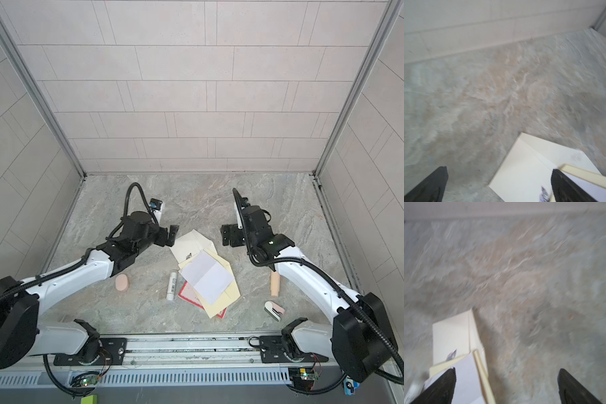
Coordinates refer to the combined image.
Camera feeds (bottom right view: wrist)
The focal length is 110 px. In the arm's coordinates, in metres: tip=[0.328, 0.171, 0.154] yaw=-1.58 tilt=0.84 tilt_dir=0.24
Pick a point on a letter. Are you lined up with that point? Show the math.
Letter: at (465, 376)
Where the gripper would land, going straight down: (522, 362)
Error right in the picture ≈ -0.122 m
Error up in the picture ≈ -0.026 m
Picture right, in the arm's axes = (cos(yaw), sin(yaw)) = (cos(-1.58), sin(-1.58)) = (-0.009, -1.000)
Picture up, in the arm's axes = (-sin(yaw), cos(yaw)) = (1.000, -0.009)
Move = error right · picture right + error up · picture up = -0.122 · (-0.009, -1.000) + (-0.026) · (1.000, -0.009) = (-0.025, 0.122) m
New position = tip + move = (0.328, 0.171) + (-0.025, 0.122) = (0.303, 0.293) m
Distance to move = √((-0.025)² + 0.122²) = 0.125 m
Lined up (within 0.02 m)? 0.125 ≥ 0.02, so no
